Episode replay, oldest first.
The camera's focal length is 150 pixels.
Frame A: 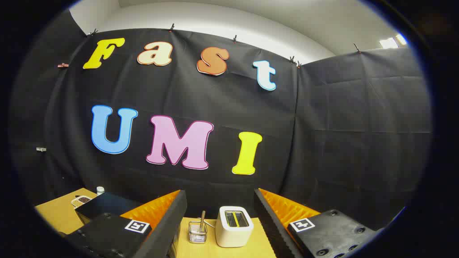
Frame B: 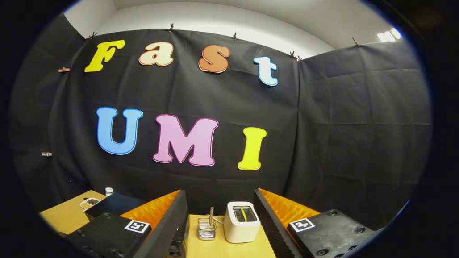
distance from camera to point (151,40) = 0.770 m
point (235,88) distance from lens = 0.890 m
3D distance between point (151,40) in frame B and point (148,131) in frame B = 0.770 m
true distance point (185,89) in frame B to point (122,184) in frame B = 0.790 m
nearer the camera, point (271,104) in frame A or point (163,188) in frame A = point (163,188) in frame A
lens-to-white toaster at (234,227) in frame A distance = 0.425 m
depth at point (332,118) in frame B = 0.766 m
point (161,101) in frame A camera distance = 0.767 m
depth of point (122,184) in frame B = 0.675 m
